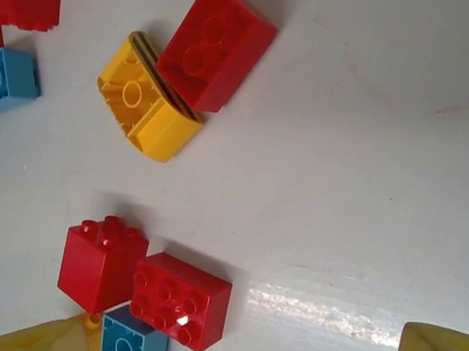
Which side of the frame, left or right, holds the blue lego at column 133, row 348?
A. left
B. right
A. left
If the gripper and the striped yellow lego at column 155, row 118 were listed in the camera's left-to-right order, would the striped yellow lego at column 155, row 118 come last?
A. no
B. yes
A. no
